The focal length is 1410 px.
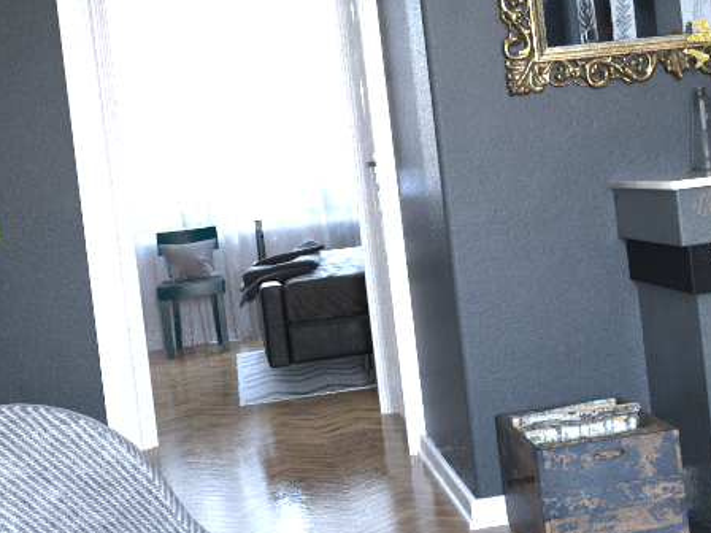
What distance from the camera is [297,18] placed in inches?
383

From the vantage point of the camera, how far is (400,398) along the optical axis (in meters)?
6.18

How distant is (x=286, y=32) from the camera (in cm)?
971

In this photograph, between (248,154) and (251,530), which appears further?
(248,154)

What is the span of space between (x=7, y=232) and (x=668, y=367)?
2.46 m

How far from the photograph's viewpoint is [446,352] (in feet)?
14.7

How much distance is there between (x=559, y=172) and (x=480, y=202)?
10.2 inches

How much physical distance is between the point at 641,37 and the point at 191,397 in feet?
13.0

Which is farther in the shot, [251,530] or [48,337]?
[48,337]

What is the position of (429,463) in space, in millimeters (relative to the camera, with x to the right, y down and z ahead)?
(265, 701, 5047)

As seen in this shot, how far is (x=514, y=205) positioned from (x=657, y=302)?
510mm

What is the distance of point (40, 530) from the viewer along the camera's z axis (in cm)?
213

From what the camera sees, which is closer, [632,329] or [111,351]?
[632,329]

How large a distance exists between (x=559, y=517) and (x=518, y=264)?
0.85 metres

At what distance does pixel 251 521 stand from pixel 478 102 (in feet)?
5.13

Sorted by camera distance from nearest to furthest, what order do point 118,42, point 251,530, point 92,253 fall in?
point 251,530 < point 92,253 < point 118,42

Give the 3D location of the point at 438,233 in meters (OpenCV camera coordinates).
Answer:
(0.26, -0.10, 4.33)

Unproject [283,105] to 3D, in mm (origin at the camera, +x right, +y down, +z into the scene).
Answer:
(-493, -1109, 9705)

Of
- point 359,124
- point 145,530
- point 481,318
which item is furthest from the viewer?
point 359,124

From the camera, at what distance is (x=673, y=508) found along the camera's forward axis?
365 centimetres

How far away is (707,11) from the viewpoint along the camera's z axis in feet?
13.6

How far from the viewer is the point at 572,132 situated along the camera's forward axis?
164 inches

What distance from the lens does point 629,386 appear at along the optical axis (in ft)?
13.9
